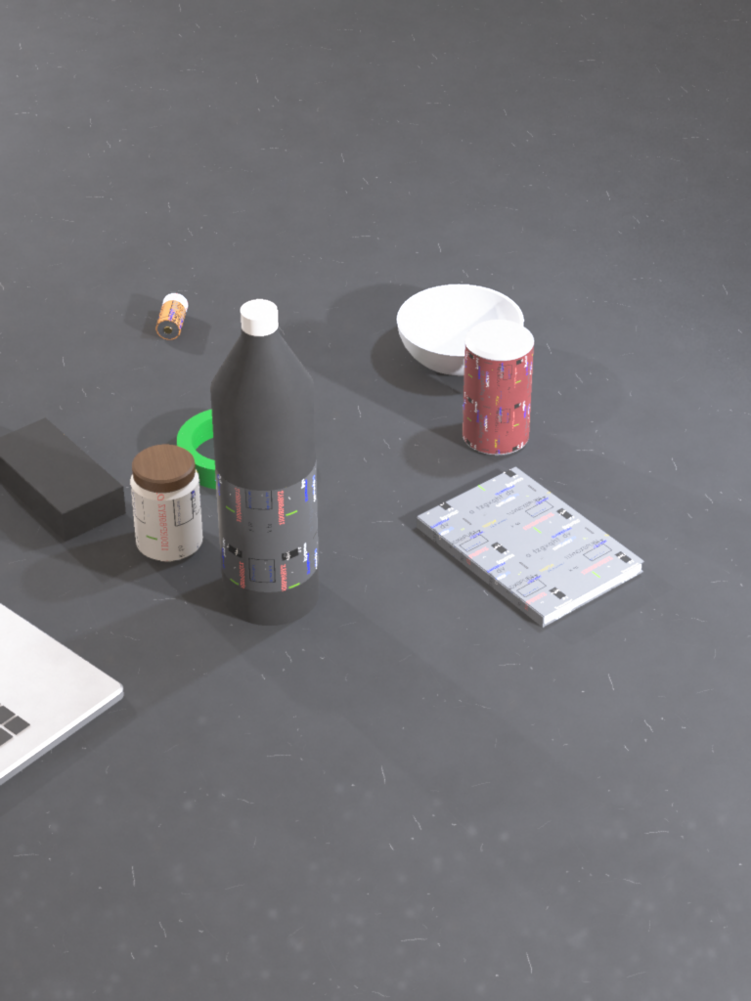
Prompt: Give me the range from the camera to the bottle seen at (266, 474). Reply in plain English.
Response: The bottle seen at (266, 474) sits 1.87 meters from the camera.

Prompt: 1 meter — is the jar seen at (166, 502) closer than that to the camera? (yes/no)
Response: No

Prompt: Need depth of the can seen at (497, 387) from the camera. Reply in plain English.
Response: The distance from the camera to the can seen at (497, 387) comes out to 2.12 meters.

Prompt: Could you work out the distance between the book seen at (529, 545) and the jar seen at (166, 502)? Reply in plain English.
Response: The straight-line distance between the book seen at (529, 545) and the jar seen at (166, 502) is 0.34 meters.

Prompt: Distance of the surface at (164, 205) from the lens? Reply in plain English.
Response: The estimated depth of the surface at (164, 205) from the camera is 2.54 meters.

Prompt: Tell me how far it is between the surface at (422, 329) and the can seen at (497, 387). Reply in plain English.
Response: Measured point to point, the surface at (422, 329) and the can seen at (497, 387) are 0.22 meters apart.

